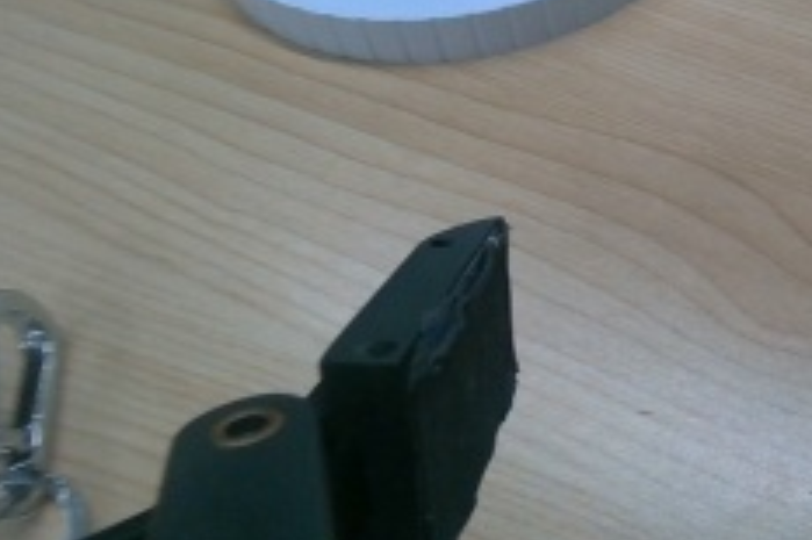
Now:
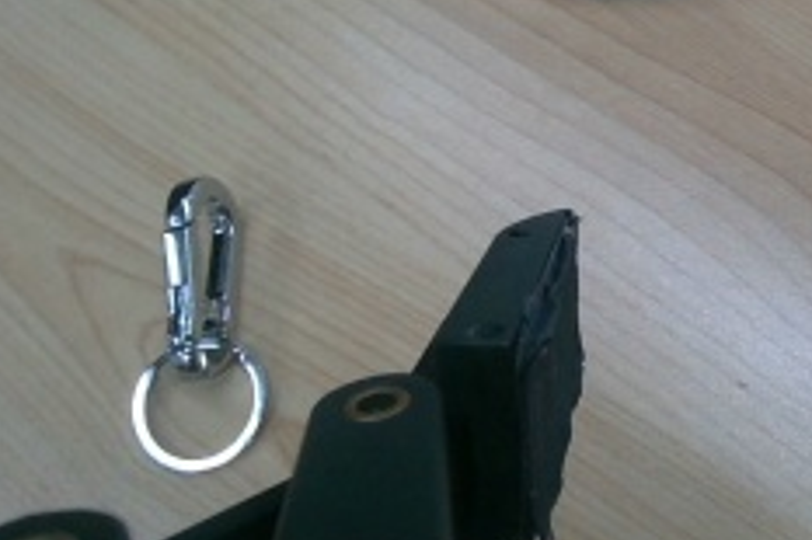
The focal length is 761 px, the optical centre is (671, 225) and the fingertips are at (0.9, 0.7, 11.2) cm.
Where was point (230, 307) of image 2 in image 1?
[43, 434]
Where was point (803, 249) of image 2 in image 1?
[692, 262]
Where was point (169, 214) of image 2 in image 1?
out of view
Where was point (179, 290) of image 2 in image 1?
out of view
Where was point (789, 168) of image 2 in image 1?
[665, 187]
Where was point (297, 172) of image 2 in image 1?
[131, 280]
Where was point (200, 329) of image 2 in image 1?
out of view
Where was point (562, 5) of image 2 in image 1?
[415, 77]
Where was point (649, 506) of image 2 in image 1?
out of view
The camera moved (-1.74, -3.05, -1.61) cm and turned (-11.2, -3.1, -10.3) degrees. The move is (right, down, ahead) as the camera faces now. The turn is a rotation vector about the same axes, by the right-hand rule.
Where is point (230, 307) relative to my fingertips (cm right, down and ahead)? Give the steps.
Same point in image 1: (43, 434)
Lens distortion: small
Corrected for the turn = (43, 434) rotated by (11.2, 3.1, 10.3) degrees = (108, 172)
Parallax in y = 172 − 307 = -135 px
Pixels from centre = 172 − 225 = -53 px
Depth = (focal length × move down − pixels from centre × move ahead) ÷ parallax = (761 × (-3.05) − (-53) × (-1.61)) ÷ (-135) = (-2321.05 − 85.33) ÷ (-135) = -2406.38 ÷ (-135) = 17.8 cm
Right of the camera = (x − centre x) × depth ÷ focal length = (230 − 671) × 17.8 ÷ 761 = -10.3 cm
Down from the camera = (y − centre y) × depth ÷ focal length = (307 − 225) × 17.8 ÷ 761 = 1.9 cm
Offset = (right, down, depth) − fingertips = (-10.3, 1.9, 17.8) − (0.9, 0.7, 11.2) = (-11.2, 1.2, 6.6) cm
If I closed now, would that point be between the fingertips? no
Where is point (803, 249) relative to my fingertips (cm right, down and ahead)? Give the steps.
Same point in image 1: (692, 262)
Lens distortion: small
Corrected for the turn = (692, 262) rotated by (11.2, 3.1, 10.3) degrees = (740, 120)
Parallax in y = 120 − 249 = -129 px
Pixels from centre = 120 − 225 = -105 px
Depth = (focal length × move down − pixels from centre × move ahead) ÷ parallax = (761 × (-3.05) − (-105) × (-1.61)) ÷ (-129) = (-2321.05 − 169.05) ÷ (-129) = -2490.1 ÷ (-129) = 19.3 cm
Right of the camera = (x − centre x) × depth ÷ focal length = (803 − 671) × 19.3 ÷ 761 = 3.3 cm
Down from the camera = (y − centre y) × depth ÷ focal length = (249 − 225) × 19.3 ÷ 761 = 0.6 cm
Offset = (right, down, depth) − fingertips = (3.3, 0.6, 19.3) − (0.9, 0.7, 11.2) = (2.4, -0.1, 8.1) cm
If I closed now, would that point be between the fingertips? no
